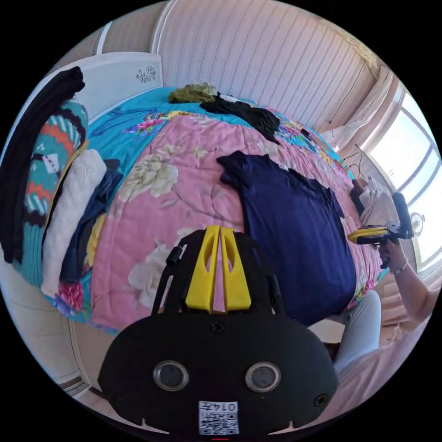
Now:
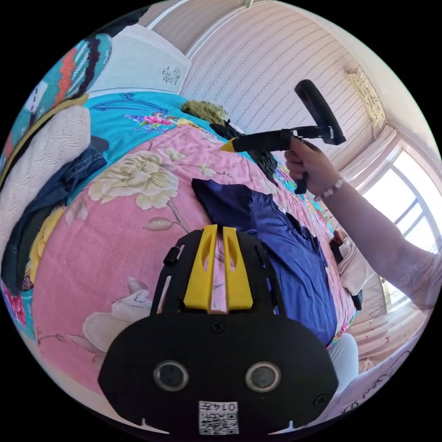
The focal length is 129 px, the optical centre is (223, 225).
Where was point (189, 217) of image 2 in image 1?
[189, 193]
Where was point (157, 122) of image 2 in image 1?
[150, 125]
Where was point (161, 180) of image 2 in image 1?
[165, 173]
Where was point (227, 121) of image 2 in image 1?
[217, 95]
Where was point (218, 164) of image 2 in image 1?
[209, 142]
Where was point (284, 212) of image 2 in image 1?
[286, 169]
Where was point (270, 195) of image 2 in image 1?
[268, 156]
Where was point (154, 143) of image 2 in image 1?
[153, 146]
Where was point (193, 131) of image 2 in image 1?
[183, 120]
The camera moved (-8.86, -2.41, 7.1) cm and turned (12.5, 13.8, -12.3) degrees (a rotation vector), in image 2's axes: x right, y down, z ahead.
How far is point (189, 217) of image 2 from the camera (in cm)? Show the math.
Match in image 1: (189, 193)
Lens distortion: small
With the camera's turn undone = (189, 193) rotated by (-12.5, -13.8, 12.3) degrees = (160, 210)
Shift in x = 160 - 189 = -29 px
Pixels from centre = 160 - 223 = -63 px
Depth = (focal length * move right - pixels from centre * move ahead) / shift = (129 * (-8.86) - (-63) * 7.1) / (-29) = (-1142.94 - (-447.3)) / (-29) = -695.64 / (-29) = 24.0 cm
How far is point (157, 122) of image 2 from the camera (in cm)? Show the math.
Match in image 1: (150, 125)
Lens distortion: too large to triangulate
Depth: about 43.0 cm
